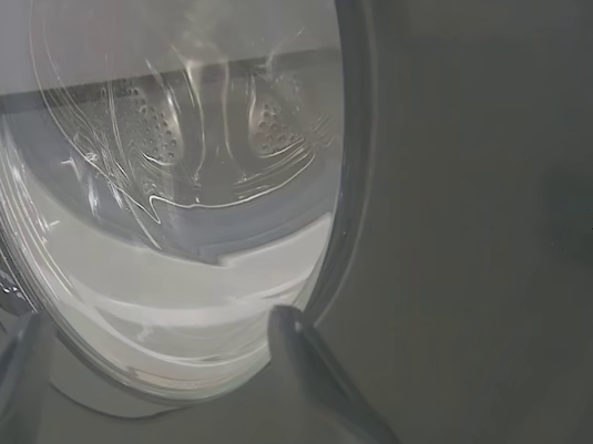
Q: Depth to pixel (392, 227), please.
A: Roughly 15.0 centimetres
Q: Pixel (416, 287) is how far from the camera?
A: Roughly 14.9 centimetres
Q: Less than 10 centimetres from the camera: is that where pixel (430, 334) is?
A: No
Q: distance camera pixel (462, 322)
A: Roughly 14.2 centimetres
